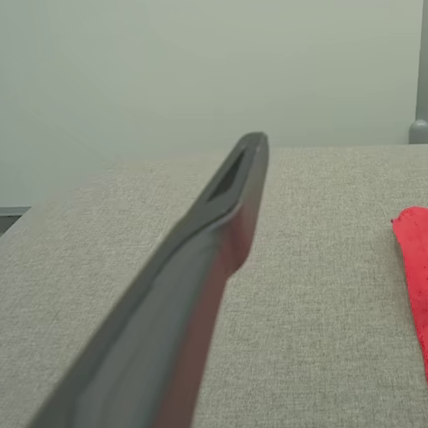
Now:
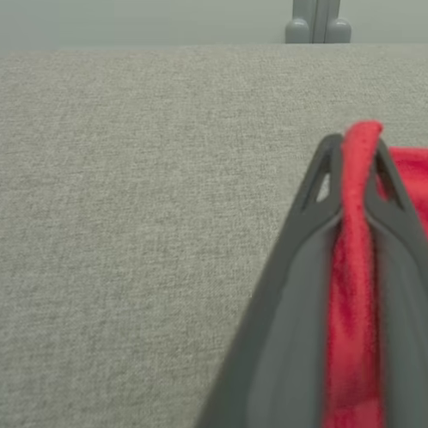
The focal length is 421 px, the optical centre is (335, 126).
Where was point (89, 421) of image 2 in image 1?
[350, 363]
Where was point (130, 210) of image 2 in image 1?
[347, 253]
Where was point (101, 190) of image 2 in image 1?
[327, 240]
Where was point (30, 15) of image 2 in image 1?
[218, 123]
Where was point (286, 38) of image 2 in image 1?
[411, 135]
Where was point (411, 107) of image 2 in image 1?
out of view
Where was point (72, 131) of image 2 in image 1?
[299, 204]
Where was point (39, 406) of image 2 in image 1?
[321, 353]
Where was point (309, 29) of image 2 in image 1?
out of view
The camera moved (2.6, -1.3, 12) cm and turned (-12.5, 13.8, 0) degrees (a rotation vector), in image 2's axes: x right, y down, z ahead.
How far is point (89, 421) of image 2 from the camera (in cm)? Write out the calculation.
Same point in image 1: (350, 363)
Lens distortion: too large to triangulate
Depth ≈ 12.3 cm
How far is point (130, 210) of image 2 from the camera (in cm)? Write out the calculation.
Same point in image 1: (347, 253)
Lens distortion: small
Corrected for the turn = (347, 253) rotated by (12.5, -13.8, 0) degrees = (245, 159)
Disparity in x = 245 - 130 = 115 px
Pixels from centre = 245 - 335 = -90 px
Depth = (focal length * move right - pixels from centre * move ahead) / disparity = (421 * 2.6 - (-90) * 12) / 115 = (1094.6 - (-1080)) / 115 = 2174.6 / 115 = 18.9 cm
